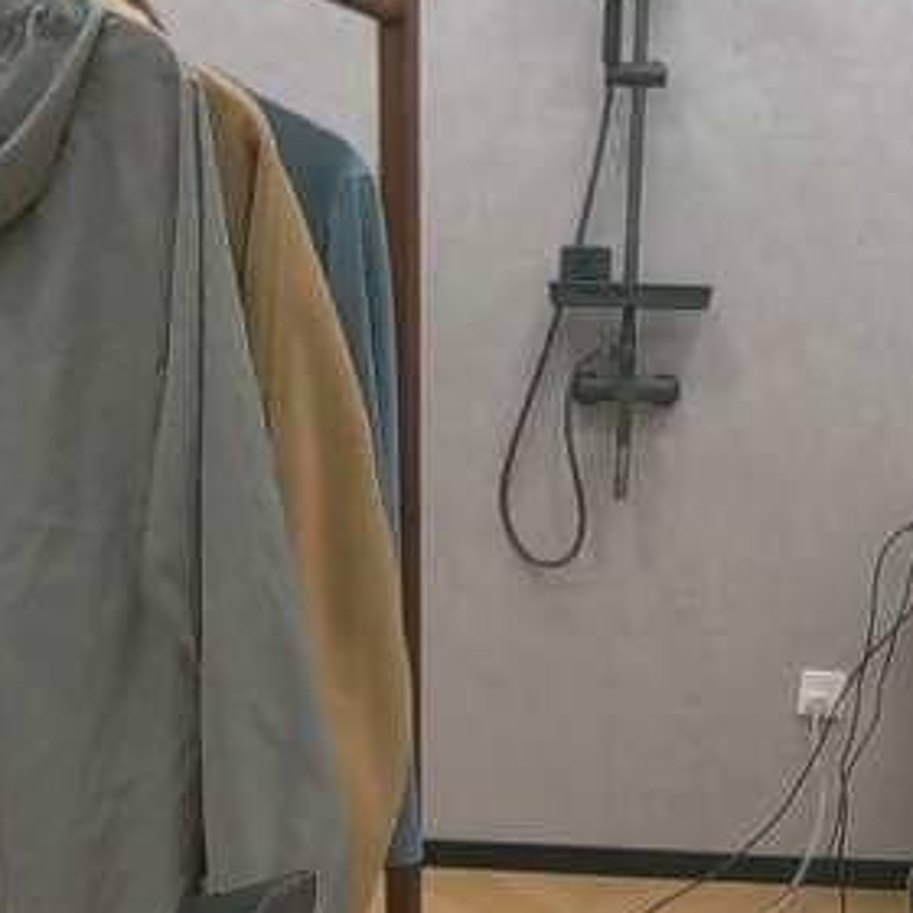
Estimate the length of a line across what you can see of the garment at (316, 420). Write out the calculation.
Real size: about 43.9 cm
Endpoints: (263, 116), (391, 842)
Size in pixels = sqrt((391 - 263)^2 + (842 - 116)^2) = 737 px
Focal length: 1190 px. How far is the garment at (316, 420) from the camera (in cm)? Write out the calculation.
Depth = focal length * real size / size in pixels = 1190 * 43.9 / 737 = 70.9 cm
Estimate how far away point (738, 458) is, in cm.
202.5
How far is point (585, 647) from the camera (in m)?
2.11
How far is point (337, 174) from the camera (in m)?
0.74
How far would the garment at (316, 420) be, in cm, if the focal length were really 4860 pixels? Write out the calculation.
Depth = focal length * real size / size in pixels = 4860 * 43.9 / 737 = 289.5 cm
